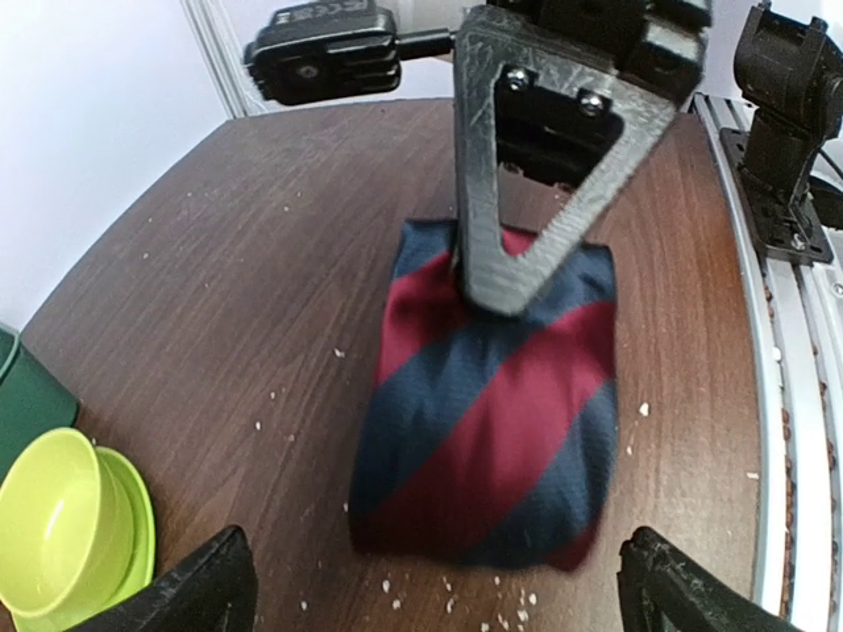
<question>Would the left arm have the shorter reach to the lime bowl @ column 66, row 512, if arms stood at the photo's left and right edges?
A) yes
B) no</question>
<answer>A)</answer>
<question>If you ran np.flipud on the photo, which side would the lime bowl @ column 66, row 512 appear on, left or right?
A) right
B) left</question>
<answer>B)</answer>
